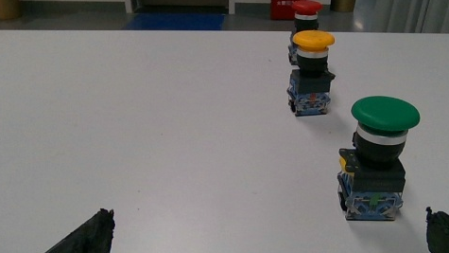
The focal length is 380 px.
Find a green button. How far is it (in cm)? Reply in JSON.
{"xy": [378, 113], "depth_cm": 21.2}
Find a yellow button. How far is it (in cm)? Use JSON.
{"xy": [311, 40], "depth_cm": 33.3}
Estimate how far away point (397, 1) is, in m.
1.652
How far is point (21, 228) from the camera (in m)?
0.242
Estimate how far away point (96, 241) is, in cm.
9.0
